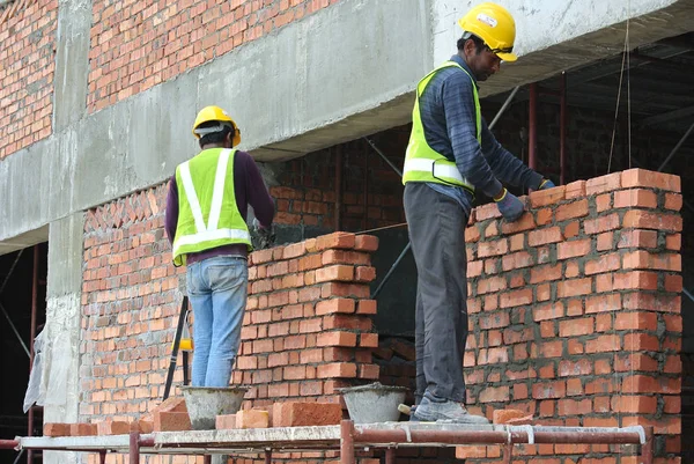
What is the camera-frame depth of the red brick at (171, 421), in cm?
1039.1
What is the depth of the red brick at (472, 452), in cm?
1015.6
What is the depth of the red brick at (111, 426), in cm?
1096.1
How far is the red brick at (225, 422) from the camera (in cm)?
955.4
